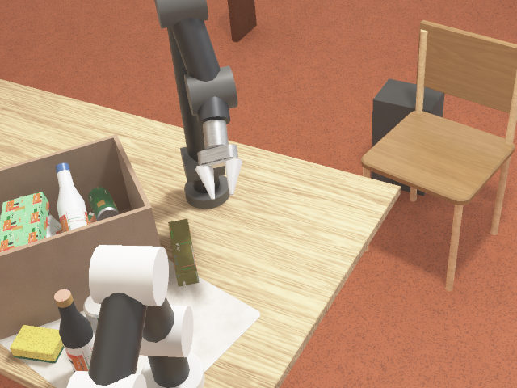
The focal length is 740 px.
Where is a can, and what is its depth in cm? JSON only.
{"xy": [102, 204], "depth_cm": 167.3}
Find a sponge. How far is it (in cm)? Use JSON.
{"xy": [37, 344], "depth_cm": 151.0}
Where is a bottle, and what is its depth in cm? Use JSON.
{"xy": [74, 332], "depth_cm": 136.7}
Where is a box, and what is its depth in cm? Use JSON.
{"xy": [23, 221], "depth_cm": 157.8}
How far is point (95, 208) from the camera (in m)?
1.678
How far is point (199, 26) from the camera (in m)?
1.467
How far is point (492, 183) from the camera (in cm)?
328.2
